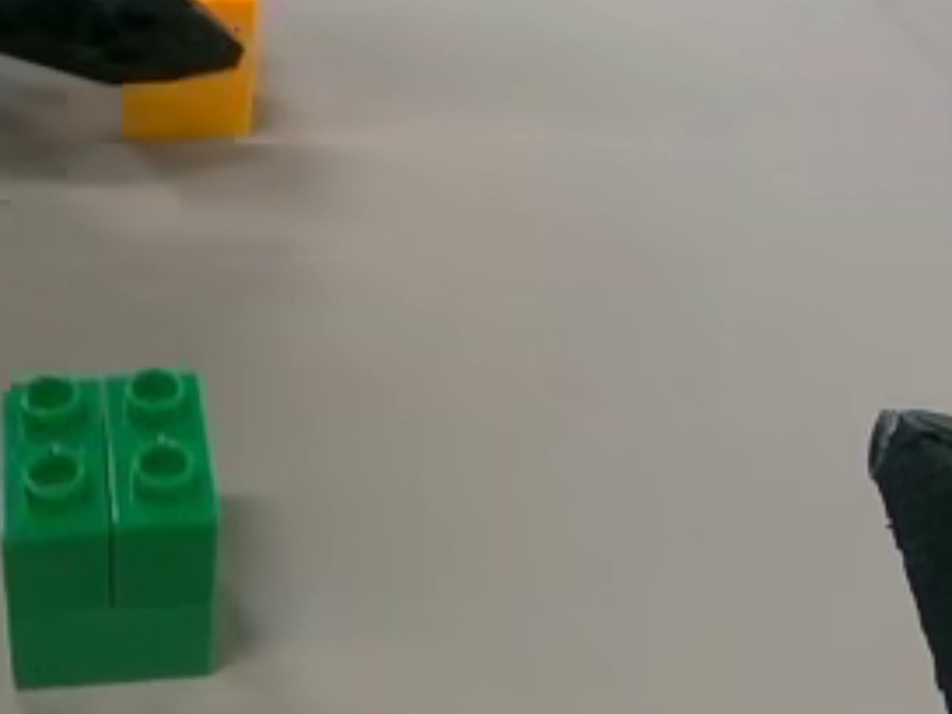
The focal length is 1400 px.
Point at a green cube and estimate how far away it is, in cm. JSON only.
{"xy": [54, 414], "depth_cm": 20.1}
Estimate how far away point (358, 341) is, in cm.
27.5
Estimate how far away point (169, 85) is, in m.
0.31
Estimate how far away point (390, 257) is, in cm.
29.7
